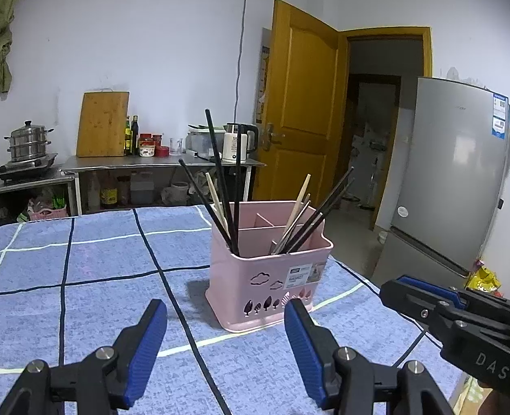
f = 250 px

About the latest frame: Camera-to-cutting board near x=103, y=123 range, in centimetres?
132.5 centimetres
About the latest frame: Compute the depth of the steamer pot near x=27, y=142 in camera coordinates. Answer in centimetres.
87.9 centimetres
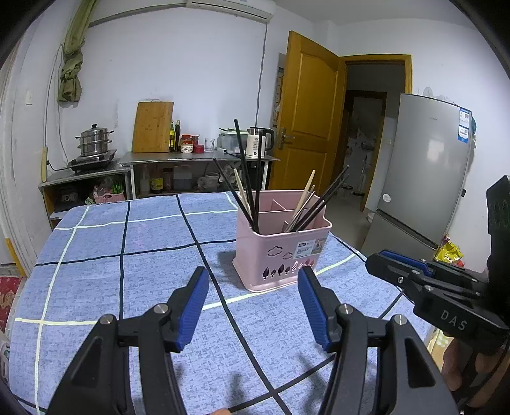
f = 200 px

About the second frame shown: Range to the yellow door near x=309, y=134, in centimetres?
167.4 centimetres
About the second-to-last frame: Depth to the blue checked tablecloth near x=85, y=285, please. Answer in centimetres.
30.6 centimetres
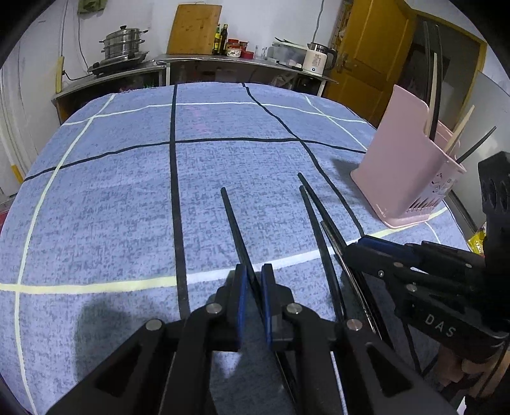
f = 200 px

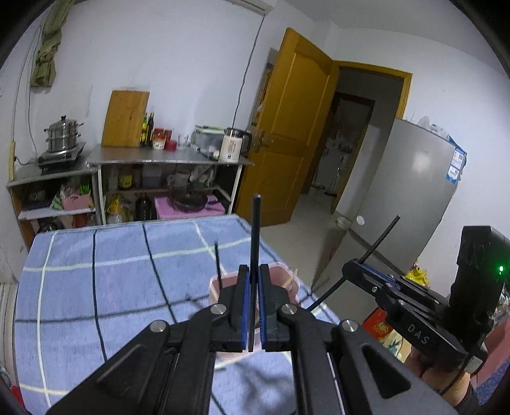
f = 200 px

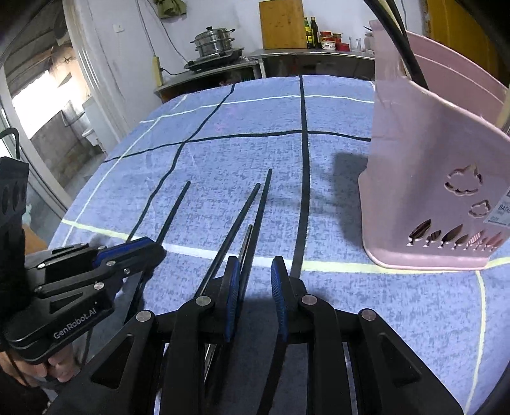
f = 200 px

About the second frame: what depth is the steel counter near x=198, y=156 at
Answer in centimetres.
132.3 centimetres
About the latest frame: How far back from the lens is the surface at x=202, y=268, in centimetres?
13.8 centimetres
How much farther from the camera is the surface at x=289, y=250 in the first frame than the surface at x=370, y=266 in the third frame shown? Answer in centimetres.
17.3 centimetres
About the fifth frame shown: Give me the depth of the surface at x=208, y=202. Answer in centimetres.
17.8 centimetres
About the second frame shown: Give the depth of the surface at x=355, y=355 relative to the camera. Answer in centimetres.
4.9 centimetres
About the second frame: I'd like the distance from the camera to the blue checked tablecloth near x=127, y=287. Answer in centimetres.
26.7 centimetres
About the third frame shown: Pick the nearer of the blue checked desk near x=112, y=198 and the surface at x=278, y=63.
the blue checked desk near x=112, y=198
